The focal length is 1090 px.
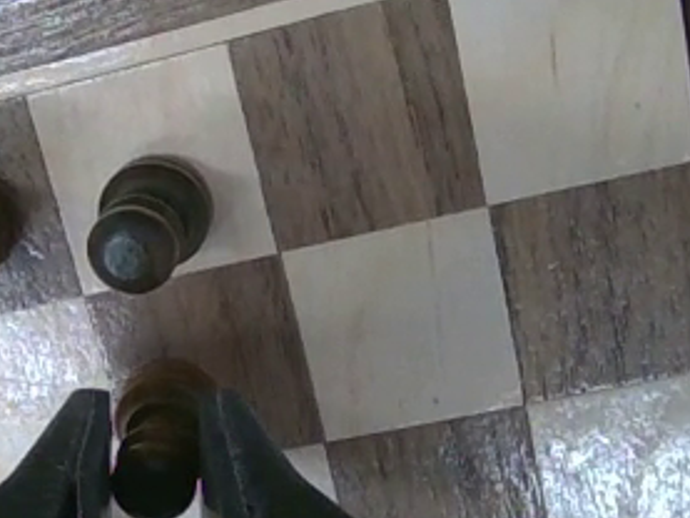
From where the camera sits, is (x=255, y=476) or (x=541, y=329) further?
(x=541, y=329)

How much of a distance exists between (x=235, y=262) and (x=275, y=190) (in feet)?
0.040

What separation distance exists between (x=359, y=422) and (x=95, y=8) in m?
0.071

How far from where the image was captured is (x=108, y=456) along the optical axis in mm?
117

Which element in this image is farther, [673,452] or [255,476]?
[673,452]

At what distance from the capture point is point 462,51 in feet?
0.490

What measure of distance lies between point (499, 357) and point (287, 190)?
1.55 inches

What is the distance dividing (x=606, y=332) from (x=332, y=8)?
0.060 meters

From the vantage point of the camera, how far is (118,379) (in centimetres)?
16.1

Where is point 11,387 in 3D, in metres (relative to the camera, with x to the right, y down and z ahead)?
(-0.051, 0.020, 0.161)

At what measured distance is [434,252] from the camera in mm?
157

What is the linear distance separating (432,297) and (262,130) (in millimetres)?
34

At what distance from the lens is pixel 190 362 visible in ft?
0.527

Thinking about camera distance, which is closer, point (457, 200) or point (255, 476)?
point (255, 476)

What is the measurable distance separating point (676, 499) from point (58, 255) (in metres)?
0.099

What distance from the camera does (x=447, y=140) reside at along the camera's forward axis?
153 millimetres

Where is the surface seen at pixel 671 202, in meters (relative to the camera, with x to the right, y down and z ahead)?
(0.043, -0.007, 0.157)

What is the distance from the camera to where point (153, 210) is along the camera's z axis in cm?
13.1

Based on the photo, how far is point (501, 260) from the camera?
6.21 inches

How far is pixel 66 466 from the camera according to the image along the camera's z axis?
10.5 cm

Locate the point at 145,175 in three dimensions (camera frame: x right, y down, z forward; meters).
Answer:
(-0.027, -0.011, 0.144)
